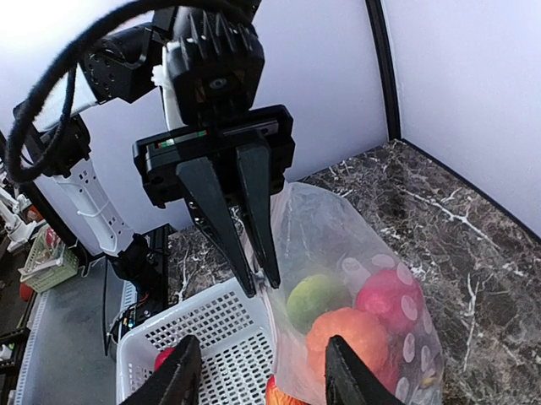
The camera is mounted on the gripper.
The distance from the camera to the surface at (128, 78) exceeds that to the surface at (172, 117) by 1.1 in.
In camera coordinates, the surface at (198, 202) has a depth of 5.9 in.
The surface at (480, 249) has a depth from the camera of 16.4 in.
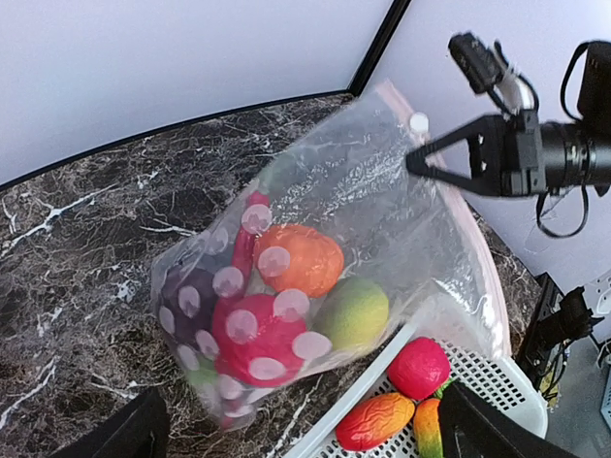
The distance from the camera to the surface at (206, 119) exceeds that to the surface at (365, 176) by 11.7 in.
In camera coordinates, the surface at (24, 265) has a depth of 12.3 in.
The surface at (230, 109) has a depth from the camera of 25.6 in.
